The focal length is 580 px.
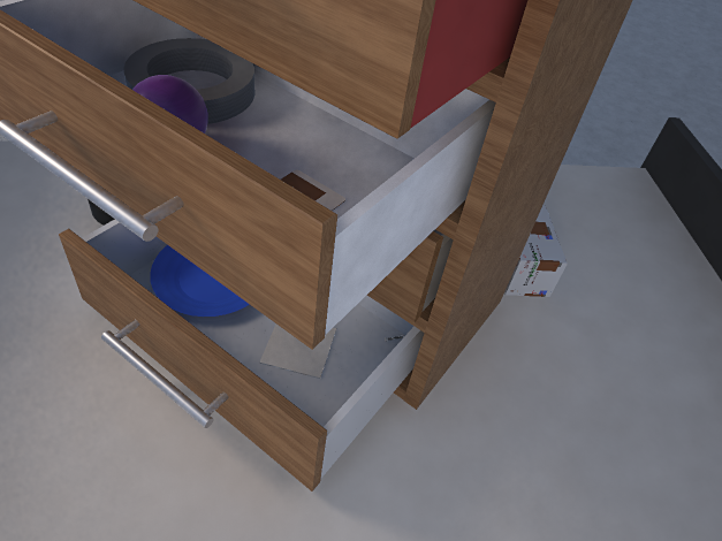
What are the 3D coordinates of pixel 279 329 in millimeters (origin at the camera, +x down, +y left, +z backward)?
(69, 96, -685)

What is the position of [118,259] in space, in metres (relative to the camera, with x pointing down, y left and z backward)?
(-0.013, 0.286, -0.687)

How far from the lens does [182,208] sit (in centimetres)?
36.6

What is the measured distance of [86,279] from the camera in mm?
635

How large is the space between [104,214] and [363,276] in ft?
1.75

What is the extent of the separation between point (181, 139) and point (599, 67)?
384mm

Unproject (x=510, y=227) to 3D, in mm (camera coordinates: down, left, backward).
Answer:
(-42, -145, -556)

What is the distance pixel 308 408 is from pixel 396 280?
7.42 inches

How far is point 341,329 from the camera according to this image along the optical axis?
69.7 cm

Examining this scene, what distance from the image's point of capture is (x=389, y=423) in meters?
0.65

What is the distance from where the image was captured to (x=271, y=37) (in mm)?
318

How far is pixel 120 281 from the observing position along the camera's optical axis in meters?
0.58

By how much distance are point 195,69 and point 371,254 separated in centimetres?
32.4

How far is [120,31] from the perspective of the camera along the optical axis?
52.8 centimetres

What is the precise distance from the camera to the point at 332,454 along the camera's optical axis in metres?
0.56

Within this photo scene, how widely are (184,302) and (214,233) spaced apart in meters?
0.35

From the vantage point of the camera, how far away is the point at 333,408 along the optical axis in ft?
2.06
